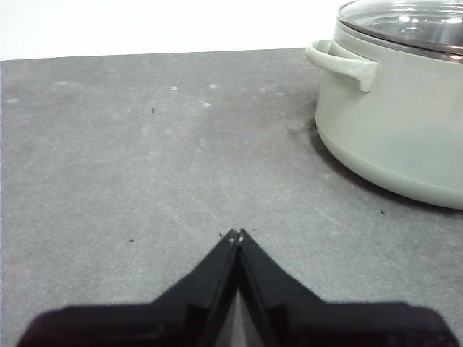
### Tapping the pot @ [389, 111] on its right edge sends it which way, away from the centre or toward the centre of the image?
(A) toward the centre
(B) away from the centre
(A) toward the centre

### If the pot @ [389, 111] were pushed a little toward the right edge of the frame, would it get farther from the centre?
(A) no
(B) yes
(B) yes

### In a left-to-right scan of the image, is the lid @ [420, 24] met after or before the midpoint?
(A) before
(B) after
(B) after

